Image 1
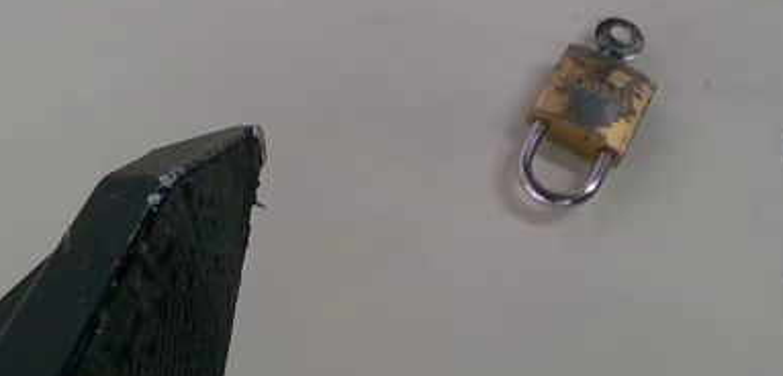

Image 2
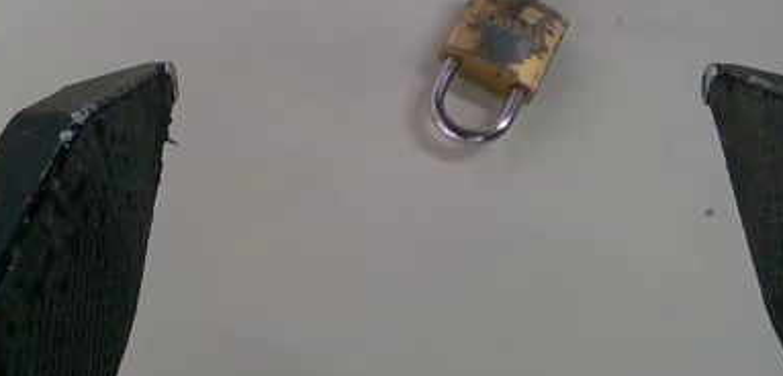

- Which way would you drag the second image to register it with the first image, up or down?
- down
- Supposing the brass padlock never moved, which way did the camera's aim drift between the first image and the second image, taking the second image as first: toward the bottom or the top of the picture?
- the top
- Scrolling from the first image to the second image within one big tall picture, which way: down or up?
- down
